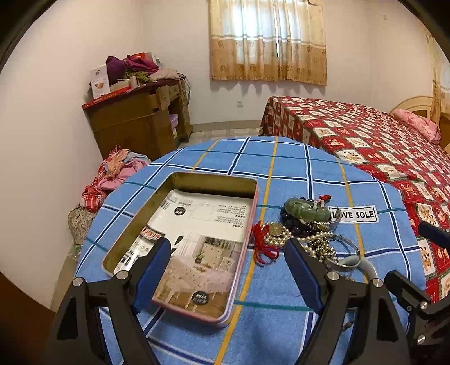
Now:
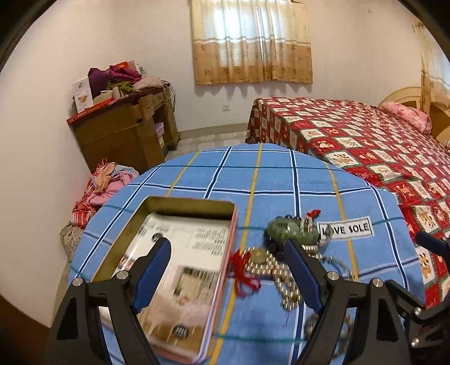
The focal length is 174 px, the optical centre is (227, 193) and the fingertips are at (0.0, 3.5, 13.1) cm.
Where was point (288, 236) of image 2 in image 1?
[303, 212]
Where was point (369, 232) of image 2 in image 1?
[374, 219]
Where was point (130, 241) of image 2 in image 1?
[152, 213]
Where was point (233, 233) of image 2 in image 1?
[255, 208]
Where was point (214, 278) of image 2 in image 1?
[235, 247]
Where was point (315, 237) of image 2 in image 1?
[326, 216]
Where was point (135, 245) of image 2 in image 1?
[157, 217]
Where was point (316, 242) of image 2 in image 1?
[327, 220]
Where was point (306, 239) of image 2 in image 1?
[319, 216]
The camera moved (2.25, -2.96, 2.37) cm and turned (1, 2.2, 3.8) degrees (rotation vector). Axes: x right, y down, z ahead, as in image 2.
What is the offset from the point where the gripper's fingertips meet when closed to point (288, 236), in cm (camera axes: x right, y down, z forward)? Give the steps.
Same point in image 1: (303, 212)
Lens distortion: too large to triangulate
Depth by eye ≈ 19.4 cm
Right of the camera ≈ 7.3 cm
Down from the camera ≈ 5.1 cm
From the fingertips = (right, down, depth) - fingertips = (7.3, 5.1, 19.4) - (0.0, 3.5, 13.1) = (7.3, 1.6, 6.3) cm
Would the fingertips close on that exact spot? no
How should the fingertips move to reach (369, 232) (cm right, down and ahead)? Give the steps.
Same point in image 1: (374, 219)
Lens distortion: too large to triangulate
Depth by eye ≈ 19.5 cm
Right of the camera ≈ 22.0 cm
Down from the camera ≈ 6.0 cm
From the fingertips = (right, down, depth) - fingertips = (22.0, 6.0, 19.5) - (0.0, 3.5, 13.1) = (22.0, 2.5, 6.4) cm
Would the fingertips close on that exact spot? no
